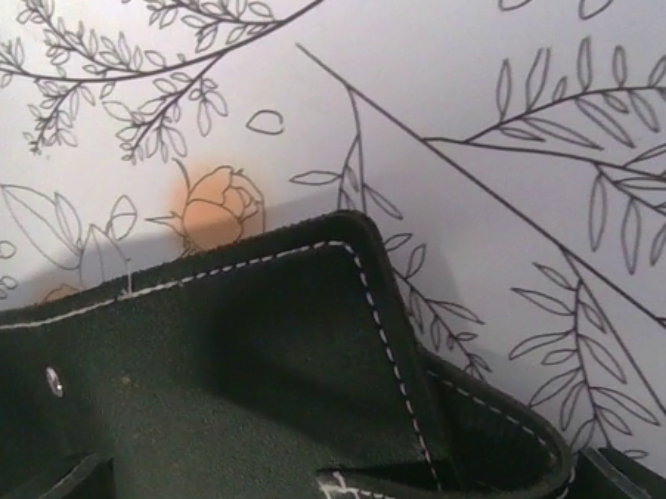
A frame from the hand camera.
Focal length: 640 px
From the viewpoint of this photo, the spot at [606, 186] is 8 centimeters away.
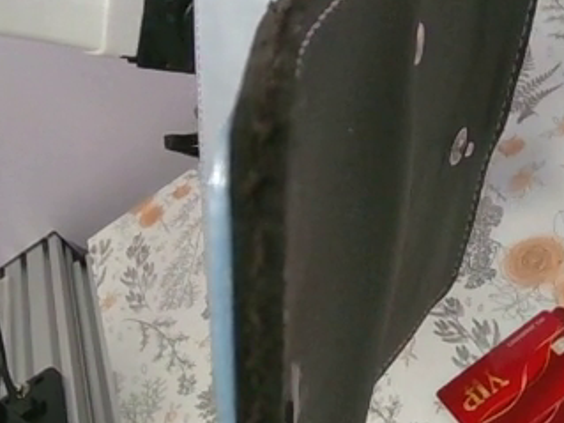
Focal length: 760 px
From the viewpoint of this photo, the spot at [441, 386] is 47 centimeters away.
